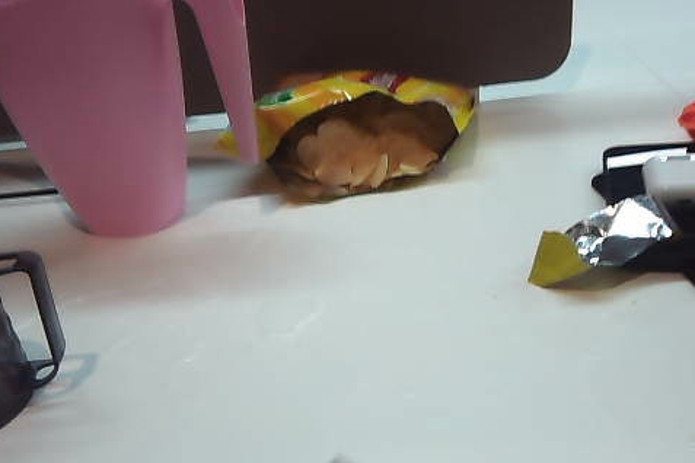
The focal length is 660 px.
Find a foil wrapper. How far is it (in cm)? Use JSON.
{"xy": [621, 230], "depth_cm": 39.7}
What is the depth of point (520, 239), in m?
0.46
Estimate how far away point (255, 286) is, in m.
0.45
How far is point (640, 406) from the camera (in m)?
0.31
